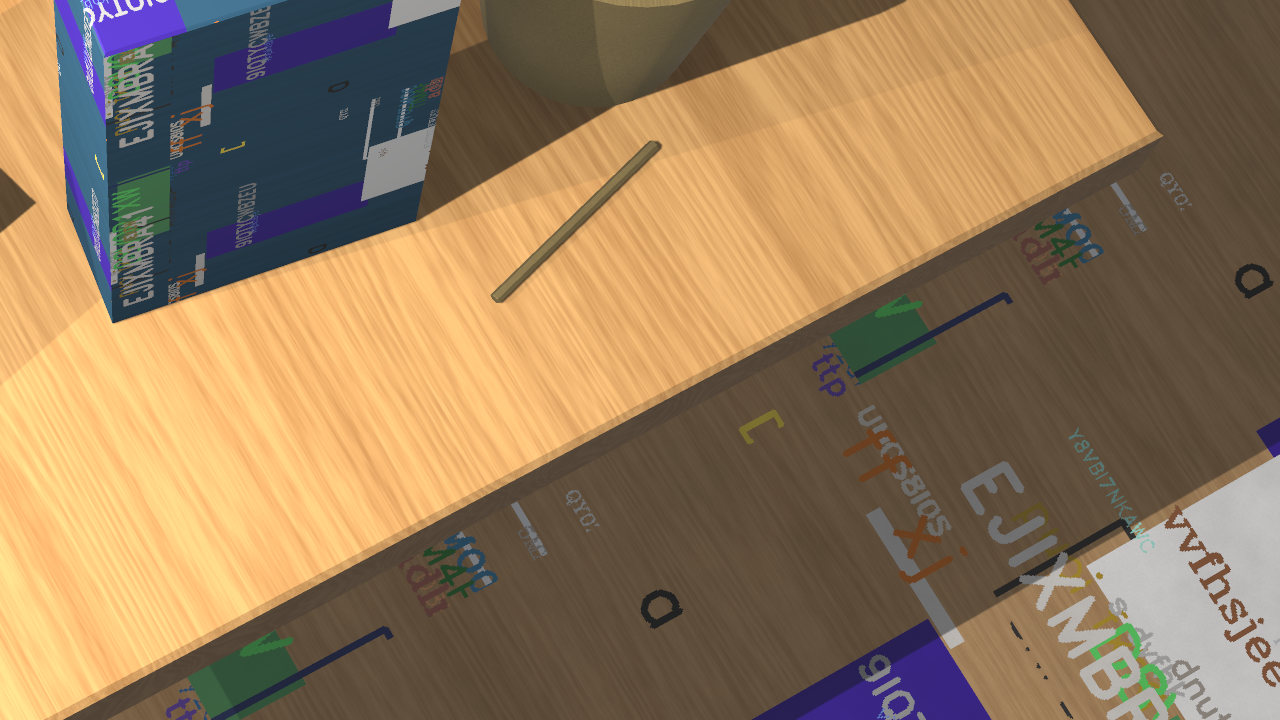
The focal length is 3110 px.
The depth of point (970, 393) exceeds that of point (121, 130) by 82 cm.
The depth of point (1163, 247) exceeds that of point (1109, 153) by 68 cm.
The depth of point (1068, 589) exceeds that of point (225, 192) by 73 cm.
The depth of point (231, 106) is 76 cm.
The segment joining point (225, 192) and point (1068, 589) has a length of 81 cm.
